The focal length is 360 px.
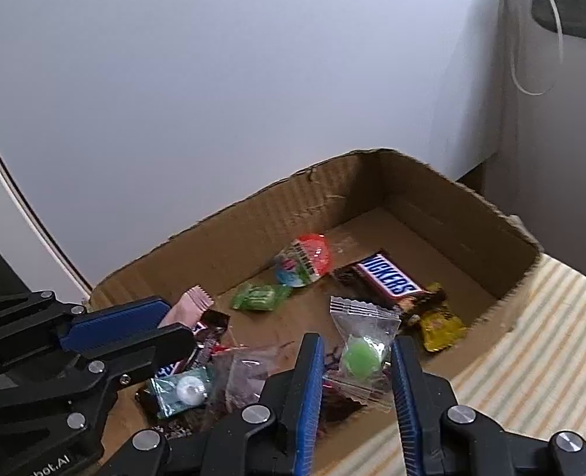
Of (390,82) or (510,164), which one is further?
(510,164)

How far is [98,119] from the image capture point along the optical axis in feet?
0.739

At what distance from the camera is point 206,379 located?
204mm

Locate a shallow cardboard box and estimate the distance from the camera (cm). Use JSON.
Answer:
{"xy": [468, 212], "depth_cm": 20.8}

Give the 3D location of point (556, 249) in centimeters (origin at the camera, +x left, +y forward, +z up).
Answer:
(-43.9, 48.9, -1.5)

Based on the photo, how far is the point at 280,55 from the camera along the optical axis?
11.04 inches

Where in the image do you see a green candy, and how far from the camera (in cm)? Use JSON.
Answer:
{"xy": [363, 356], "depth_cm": 12.4}

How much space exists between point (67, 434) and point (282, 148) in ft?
0.949

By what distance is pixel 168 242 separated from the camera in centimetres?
24.4

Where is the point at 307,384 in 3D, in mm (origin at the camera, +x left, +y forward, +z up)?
(-3, 90, -39)

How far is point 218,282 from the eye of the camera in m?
0.271

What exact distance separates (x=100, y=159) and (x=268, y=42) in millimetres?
162

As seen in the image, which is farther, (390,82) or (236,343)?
(390,82)

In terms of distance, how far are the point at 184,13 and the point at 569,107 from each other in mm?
480

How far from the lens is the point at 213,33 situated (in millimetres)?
241

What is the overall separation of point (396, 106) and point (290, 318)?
27.2cm

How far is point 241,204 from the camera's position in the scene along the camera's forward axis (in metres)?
0.256

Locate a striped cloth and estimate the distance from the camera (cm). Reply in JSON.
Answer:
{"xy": [585, 364], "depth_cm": 15.4}

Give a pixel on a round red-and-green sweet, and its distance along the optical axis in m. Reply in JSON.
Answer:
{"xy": [304, 259], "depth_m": 0.255}

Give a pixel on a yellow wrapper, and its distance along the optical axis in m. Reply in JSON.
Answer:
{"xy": [441, 326], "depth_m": 0.192}

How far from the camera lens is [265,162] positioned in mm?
327

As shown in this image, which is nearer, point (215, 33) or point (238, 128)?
point (215, 33)
